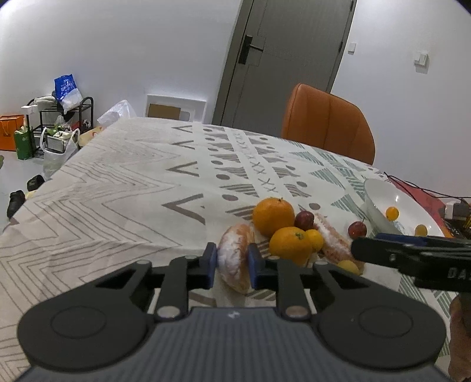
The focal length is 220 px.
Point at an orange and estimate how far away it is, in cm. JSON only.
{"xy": [273, 214], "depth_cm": 20.6}
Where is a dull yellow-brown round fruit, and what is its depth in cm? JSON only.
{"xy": [391, 214], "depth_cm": 29.5}
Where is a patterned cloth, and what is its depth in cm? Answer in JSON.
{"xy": [154, 189], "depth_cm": 23.1}
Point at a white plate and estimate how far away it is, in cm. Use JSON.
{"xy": [381, 194], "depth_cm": 34.4}
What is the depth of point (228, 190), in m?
0.26
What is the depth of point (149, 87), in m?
1.40
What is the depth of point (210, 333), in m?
0.05
